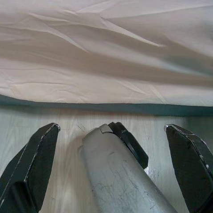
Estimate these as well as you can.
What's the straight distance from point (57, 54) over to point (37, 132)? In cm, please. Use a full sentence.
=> As the crow flies, point (57, 54) to point (37, 132) is 17.2 centimetres.
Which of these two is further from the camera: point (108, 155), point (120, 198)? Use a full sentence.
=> From the camera's viewpoint, the farther of point (108, 155) and point (120, 198) is point (108, 155).
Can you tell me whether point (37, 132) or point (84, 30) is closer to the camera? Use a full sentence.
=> Between point (37, 132) and point (84, 30), the one that comes first in depth is point (37, 132).
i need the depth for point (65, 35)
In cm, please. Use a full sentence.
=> Point (65, 35) lies at roughly 20.4 centimetres from the camera.
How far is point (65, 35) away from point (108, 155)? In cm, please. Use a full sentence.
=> The distance of point (65, 35) from point (108, 155) is about 14.1 centimetres.
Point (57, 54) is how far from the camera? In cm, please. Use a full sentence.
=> Along the camera's viewing axis, point (57, 54) is 23.7 centimetres out.
